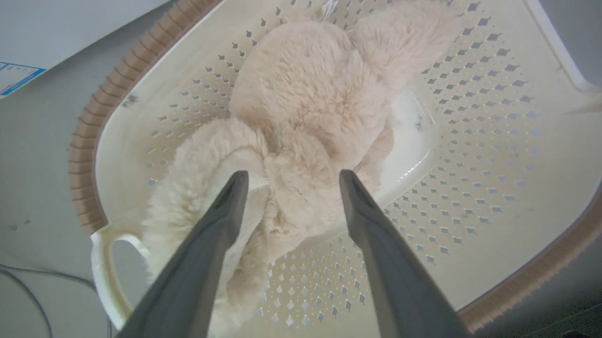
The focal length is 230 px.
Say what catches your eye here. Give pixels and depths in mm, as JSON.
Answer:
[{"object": "plush toy", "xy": [305, 94], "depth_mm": 140}, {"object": "basket", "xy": [470, 141], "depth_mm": 220}]

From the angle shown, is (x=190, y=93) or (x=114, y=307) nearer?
(x=114, y=307)

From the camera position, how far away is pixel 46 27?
0.195 m

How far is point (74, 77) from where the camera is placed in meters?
0.279

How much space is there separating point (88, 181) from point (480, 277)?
10.11 inches

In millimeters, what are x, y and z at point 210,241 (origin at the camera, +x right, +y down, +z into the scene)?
(-28, 25, 72)

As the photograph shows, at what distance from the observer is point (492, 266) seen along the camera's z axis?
0.484 feet

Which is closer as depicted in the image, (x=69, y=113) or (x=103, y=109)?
(x=103, y=109)

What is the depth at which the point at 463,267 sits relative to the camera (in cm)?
16.2

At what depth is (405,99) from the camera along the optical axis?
0.834ft

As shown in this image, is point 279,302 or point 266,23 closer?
point 266,23

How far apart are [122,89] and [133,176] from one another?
60 mm

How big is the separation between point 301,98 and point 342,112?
0.090 ft

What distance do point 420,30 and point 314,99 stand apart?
8.6 cm

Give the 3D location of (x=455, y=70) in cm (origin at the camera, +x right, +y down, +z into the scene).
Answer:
(13.7, -8.1, 19.6)

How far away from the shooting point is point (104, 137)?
0.136m

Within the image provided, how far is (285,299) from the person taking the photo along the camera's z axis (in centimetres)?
21.7

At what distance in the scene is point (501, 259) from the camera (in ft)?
0.481
